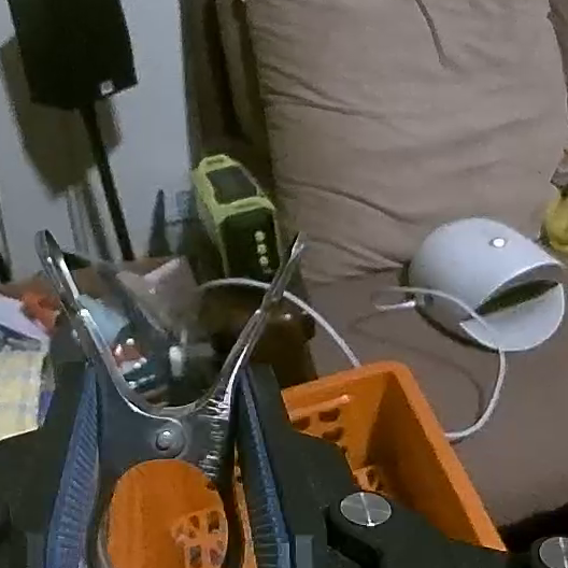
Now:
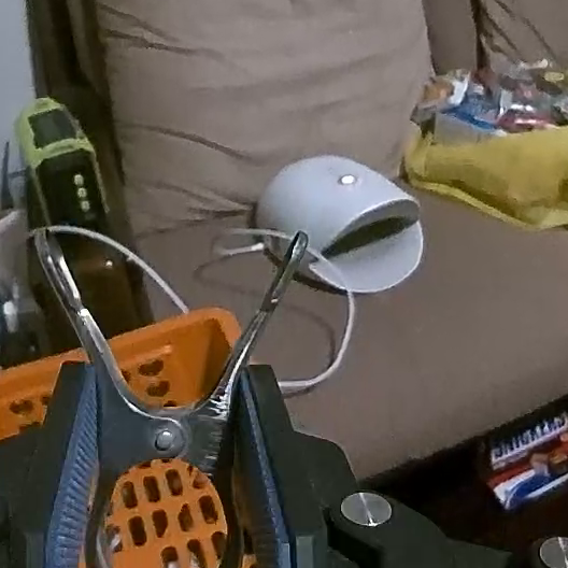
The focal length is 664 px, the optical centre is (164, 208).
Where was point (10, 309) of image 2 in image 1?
[176, 353]
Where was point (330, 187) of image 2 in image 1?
[482, 248]
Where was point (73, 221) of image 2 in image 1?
[253, 274]
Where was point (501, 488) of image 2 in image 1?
out of view
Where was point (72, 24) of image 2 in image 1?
[231, 79]
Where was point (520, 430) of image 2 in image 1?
out of view
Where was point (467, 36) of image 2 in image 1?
out of view
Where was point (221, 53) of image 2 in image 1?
[378, 114]
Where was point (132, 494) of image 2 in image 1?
hidden
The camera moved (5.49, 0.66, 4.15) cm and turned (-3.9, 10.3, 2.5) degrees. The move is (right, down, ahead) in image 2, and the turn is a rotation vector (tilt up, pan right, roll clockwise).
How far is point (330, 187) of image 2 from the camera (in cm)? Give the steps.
Same point in image 1: (482, 248)
Lens distortion: too large to triangulate
Depth ≈ 74.7 cm
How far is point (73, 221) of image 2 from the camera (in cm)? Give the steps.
Same point in image 1: (253, 274)
Lens distortion: small
With the camera's turn undone = (253, 274) rotated by (3.9, -10.3, -2.5) degrees = (135, 227)
Shift in x = 135 - 73 = 62 px
Pixels from centre = 135 - 164 = -29 px
Depth = (focal length * move right - pixels from centre * move ahead) / shift = (664 * 5.49 - (-29) * 4.15) / 62 = (3645.36 - (-120.35)) / 62 = 3765.71 / 62 = 60.7 cm
